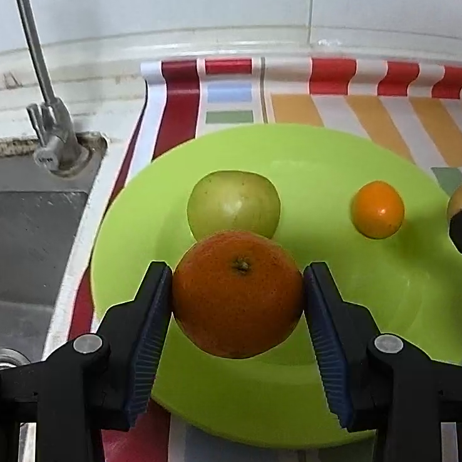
Not the length, the width: how wide is the small bright orange citrus at (378,210) in cm? Round it.
3
From the camera, how far is the small bright orange citrus at (378,210) in cm? Round it.
21
Distance between the small bright orange citrus at (378,210) and the pale green apple-like fruit at (234,203) please
In cm, please. Round it.
8
